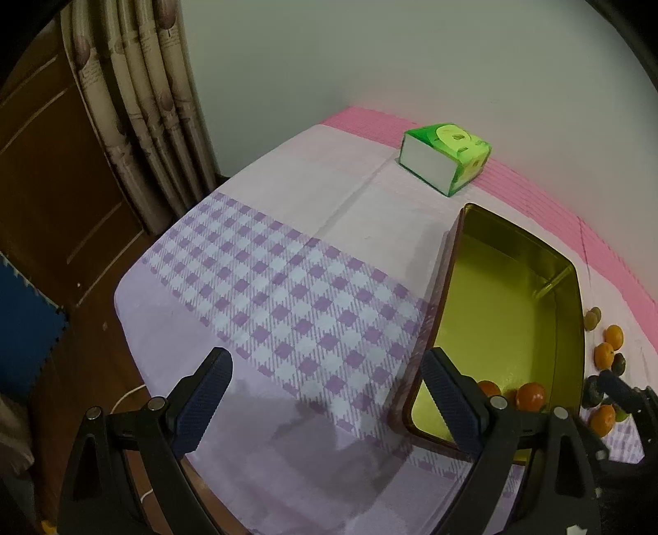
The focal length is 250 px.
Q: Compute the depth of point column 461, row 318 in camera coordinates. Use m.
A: Looks like 0.215 m.
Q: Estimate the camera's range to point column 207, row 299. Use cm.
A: Somewhere near 22.5 cm.
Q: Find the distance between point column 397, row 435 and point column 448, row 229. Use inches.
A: approx 9.2 in
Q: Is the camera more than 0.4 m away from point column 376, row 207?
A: no
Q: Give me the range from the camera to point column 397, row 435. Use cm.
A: About 16.6 cm.
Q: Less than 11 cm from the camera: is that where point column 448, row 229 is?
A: no
